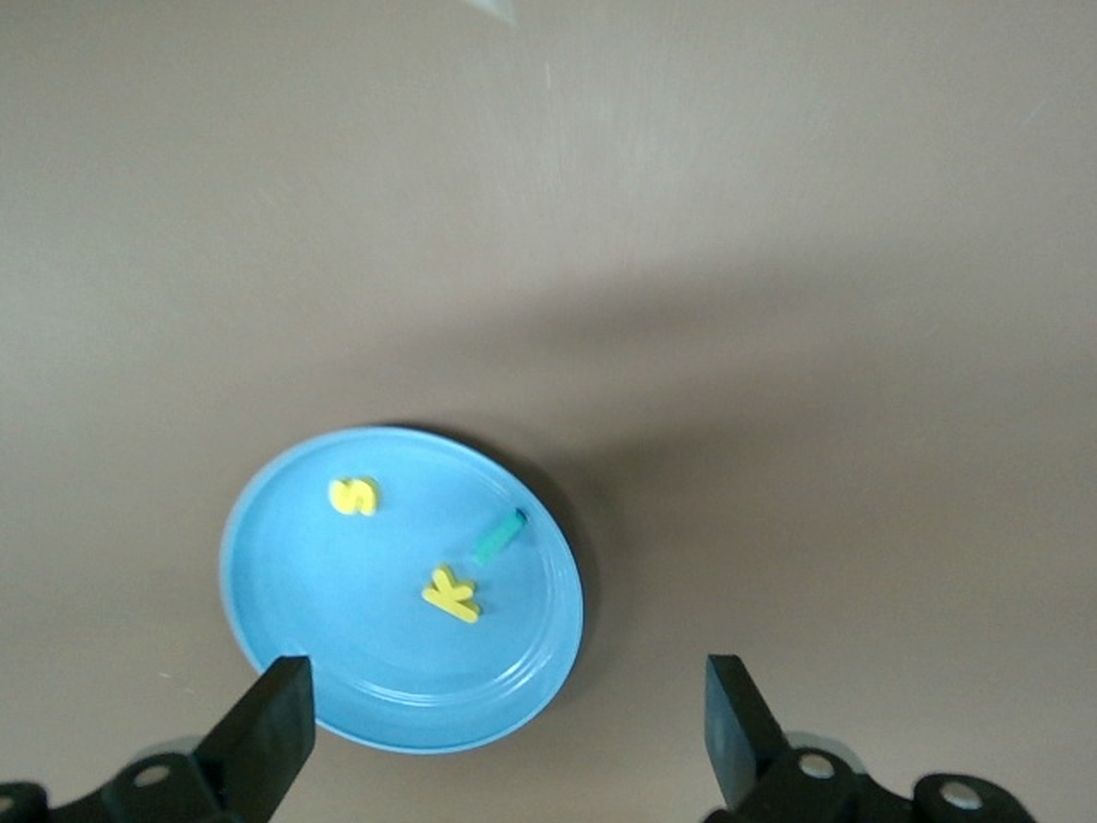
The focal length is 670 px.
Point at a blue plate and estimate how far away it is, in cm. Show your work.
Position in the image: (321, 583)
Edges: (266, 468), (543, 709)
Size in pixels = sqrt((543 - 266)**2 + (709 - 468)**2) = 367 px
Real size ~ 19.8 cm
Distance = focal length * real size / size in pixels = 670 * 19.8 / 367 = 36.1 cm
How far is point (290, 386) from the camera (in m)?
0.355
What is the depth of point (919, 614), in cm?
35.8
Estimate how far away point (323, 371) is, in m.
0.351
